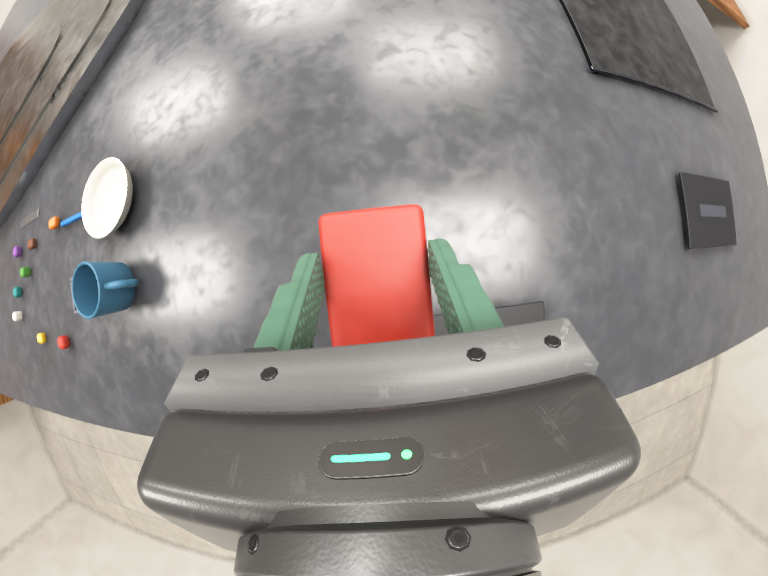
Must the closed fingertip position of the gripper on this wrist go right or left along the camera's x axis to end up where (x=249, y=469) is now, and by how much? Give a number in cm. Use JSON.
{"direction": "left", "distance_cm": 2.1}

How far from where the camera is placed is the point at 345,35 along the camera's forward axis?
365 mm

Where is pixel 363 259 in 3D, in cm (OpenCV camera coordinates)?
(-1.0, -1.5, 15.9)

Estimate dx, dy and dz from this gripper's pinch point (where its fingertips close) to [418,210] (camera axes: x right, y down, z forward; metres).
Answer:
(0.022, -0.026, -0.006)

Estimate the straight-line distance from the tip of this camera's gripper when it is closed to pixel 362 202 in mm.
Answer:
244

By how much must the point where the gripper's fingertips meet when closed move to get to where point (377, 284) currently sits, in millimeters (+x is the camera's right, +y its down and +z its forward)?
(1, 12, -3)

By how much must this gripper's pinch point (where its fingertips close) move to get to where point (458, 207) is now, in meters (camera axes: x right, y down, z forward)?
(0.100, -0.090, 0.222)

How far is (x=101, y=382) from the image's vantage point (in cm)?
41.8

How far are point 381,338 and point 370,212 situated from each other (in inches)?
2.58

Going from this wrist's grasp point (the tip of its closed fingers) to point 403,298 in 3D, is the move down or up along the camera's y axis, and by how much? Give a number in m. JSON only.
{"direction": "down", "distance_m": 0.019}

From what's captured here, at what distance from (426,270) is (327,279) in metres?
0.051

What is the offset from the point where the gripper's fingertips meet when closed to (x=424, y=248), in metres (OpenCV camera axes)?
(0.025, -0.007, -0.004)

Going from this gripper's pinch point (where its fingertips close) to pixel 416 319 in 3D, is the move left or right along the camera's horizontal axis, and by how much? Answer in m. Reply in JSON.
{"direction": "right", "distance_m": 0.022}

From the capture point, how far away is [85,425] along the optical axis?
1455 millimetres

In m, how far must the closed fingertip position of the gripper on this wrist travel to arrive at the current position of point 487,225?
0.271

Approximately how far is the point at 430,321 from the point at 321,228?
75 mm

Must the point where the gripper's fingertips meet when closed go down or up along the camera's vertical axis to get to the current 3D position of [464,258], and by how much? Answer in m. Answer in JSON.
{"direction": "up", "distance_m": 0.024}

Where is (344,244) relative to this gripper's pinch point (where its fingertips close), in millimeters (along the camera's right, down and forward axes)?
(-15, -9, -5)

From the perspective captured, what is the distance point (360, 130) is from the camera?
0.379m

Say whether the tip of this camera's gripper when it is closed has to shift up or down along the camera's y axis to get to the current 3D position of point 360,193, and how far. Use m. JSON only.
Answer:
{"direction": "up", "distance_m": 0.107}
